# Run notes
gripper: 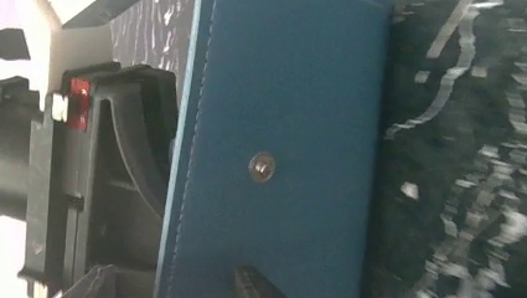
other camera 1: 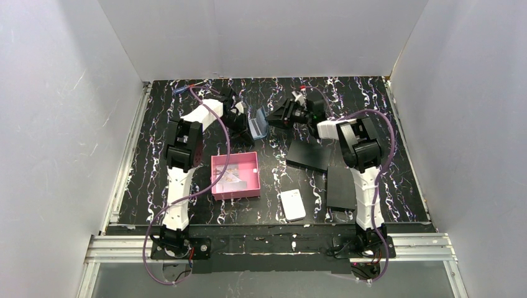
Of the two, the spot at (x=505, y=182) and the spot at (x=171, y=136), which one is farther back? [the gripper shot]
spot at (x=171, y=136)
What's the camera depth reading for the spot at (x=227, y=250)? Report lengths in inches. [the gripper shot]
6
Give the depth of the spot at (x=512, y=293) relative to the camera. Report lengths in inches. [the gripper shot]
5
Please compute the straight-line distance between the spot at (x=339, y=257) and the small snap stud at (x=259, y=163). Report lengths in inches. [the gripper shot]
2
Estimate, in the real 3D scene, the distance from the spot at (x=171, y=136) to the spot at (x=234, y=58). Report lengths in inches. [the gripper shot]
4
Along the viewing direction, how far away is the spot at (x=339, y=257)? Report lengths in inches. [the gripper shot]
7
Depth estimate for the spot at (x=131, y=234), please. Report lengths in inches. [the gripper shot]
9
